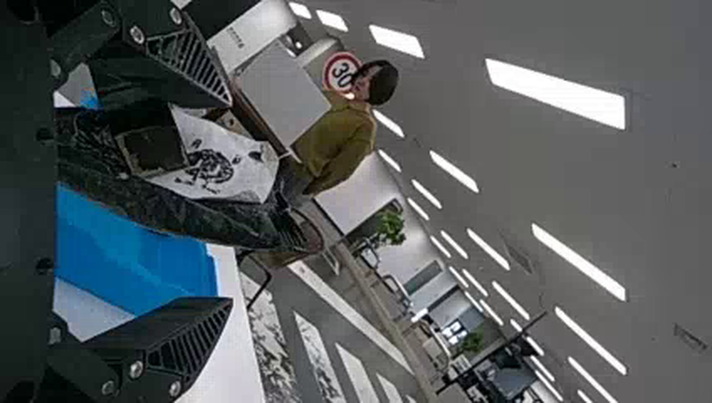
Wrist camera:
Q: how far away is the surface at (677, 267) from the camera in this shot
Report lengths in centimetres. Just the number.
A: 285.0
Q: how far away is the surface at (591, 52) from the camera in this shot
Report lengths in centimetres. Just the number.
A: 227.8
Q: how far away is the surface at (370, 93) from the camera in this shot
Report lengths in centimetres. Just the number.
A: 184.9
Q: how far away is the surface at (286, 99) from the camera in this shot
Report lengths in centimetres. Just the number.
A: 135.1
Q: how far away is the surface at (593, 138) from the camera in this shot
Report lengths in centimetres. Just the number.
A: 276.4
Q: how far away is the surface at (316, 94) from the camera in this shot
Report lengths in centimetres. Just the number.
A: 134.5
